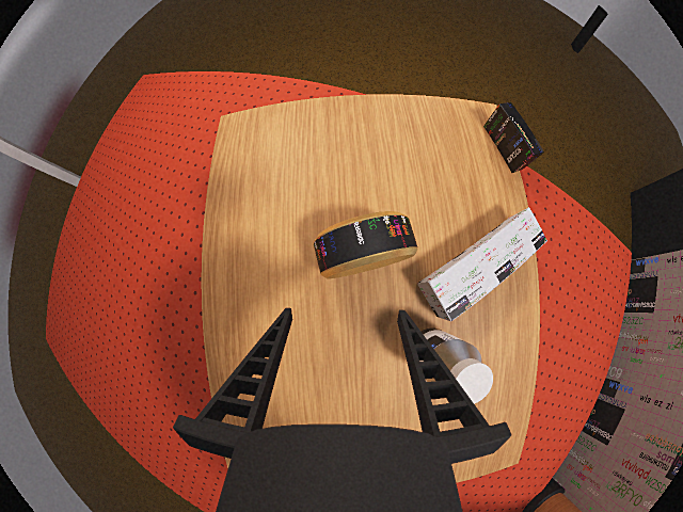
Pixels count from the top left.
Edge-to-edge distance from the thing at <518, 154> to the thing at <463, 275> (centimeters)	6.3cm
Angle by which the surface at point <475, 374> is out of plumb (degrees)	90 degrees
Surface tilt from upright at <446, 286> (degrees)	90 degrees
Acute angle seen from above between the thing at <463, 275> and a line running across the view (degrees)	31 degrees
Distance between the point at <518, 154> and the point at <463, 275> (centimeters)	17.6cm
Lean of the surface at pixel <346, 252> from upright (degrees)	67 degrees
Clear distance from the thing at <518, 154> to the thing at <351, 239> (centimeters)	17.7cm
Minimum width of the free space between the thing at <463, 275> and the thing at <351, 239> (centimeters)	2.6cm
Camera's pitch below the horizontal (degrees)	82 degrees
